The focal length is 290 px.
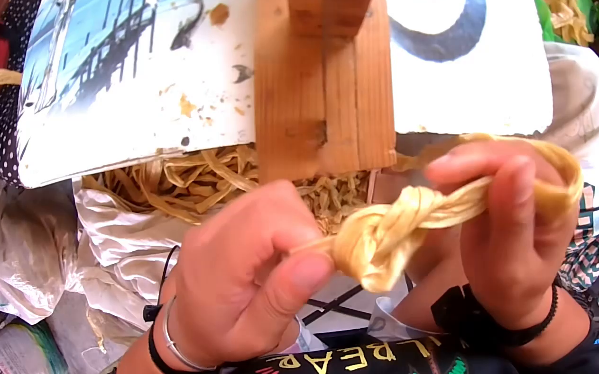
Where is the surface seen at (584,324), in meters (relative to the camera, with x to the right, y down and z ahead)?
(0.277, 0.132, 0.155)

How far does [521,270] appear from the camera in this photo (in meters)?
0.10

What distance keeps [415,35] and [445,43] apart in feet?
0.09

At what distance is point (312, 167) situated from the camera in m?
0.18

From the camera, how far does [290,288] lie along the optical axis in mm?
111

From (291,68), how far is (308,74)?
1.2cm

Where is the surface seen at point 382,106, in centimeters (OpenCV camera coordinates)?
(5.0, -5.1, 17.1)

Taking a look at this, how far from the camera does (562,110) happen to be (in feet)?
0.89

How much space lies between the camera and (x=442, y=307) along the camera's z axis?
0.642 ft

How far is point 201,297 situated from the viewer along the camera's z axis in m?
0.11

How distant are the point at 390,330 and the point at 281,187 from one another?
0.31 meters

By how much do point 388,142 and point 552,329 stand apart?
7.93 inches

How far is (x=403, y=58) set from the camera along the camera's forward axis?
20.2 centimetres

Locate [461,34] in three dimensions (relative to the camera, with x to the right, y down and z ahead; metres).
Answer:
(0.127, -0.136, 0.194)

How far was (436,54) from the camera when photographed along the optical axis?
0.20 m

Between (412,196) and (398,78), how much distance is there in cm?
13.6

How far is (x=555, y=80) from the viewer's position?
26.1 centimetres
